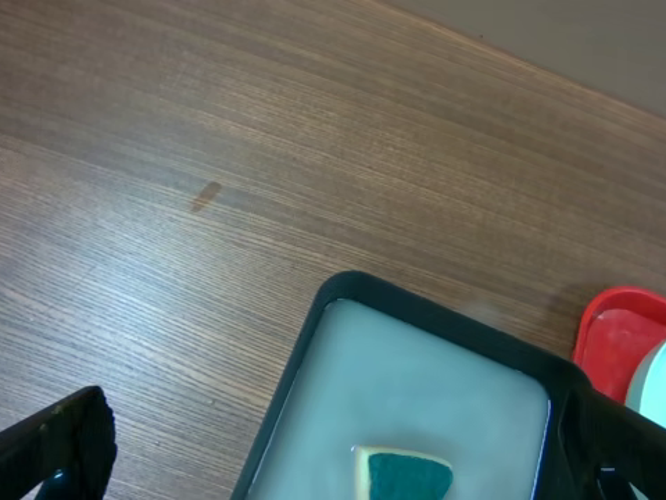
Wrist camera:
After a 100 millimeters push forward along its pointing axis, is the end effector still shy of the red tray @ (632,318)? Yes.
Which direction and how far sideways to align the fingertips with the red tray @ (632,318)? Roughly is fine. 227 millimeters to the right.
